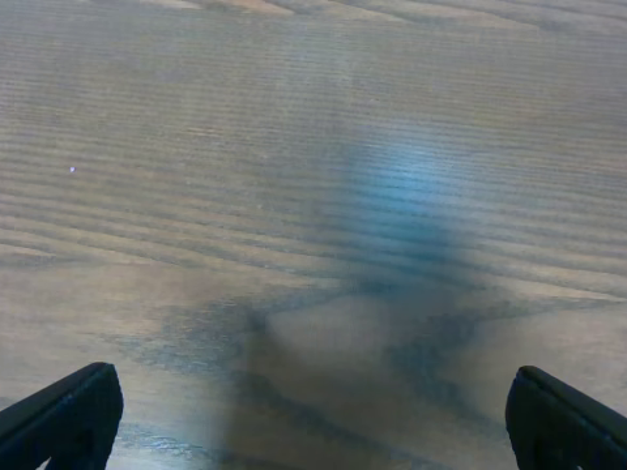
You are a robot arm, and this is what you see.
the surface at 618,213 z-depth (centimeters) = 21.5
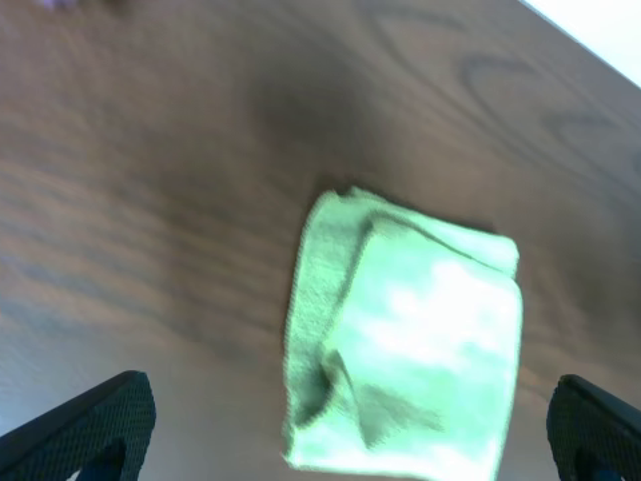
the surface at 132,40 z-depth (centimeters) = 23.8
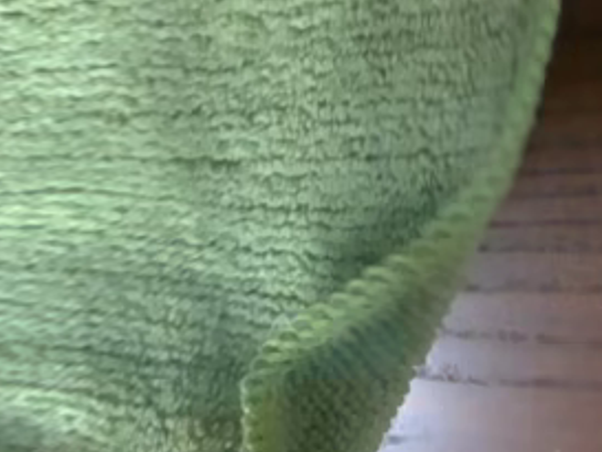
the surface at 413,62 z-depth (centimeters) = 11.4
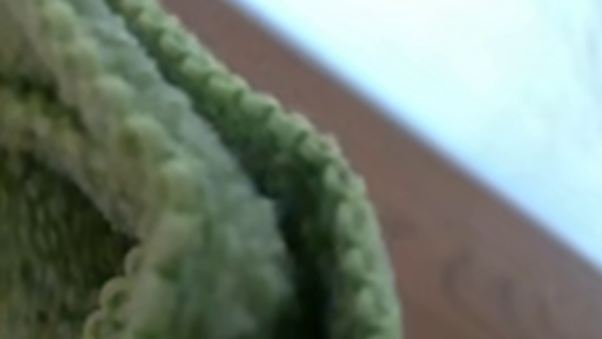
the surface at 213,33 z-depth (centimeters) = 36.4
